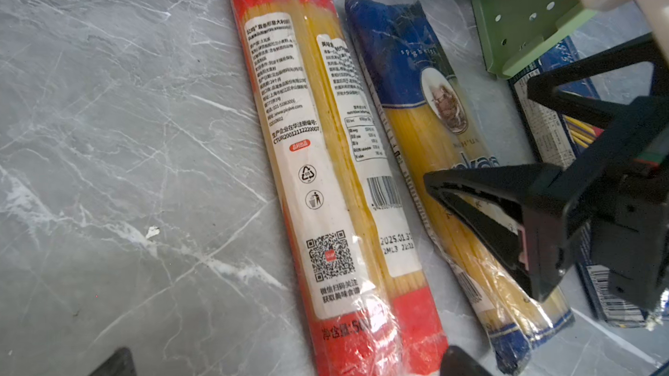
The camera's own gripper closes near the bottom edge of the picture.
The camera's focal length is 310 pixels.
(1) what sideways move puts the gripper in line with the yellow-and-blue bag at (x=429, y=125) (metres)? Roughly is fine.
Solution: 0.11 metres to the right
(2) In the direction the gripper is pointing, how far off is the yellow-and-blue bag at (x=429, y=125) (metres)? Roughly is fine.
Solution: 0.16 metres
(3) In the wrist camera's image, what's the vertical gap between the yellow-and-blue bag at (x=429, y=125) and the gripper's pointing direction (metres)? Roughly is fine.
Solution: 0.02 metres up
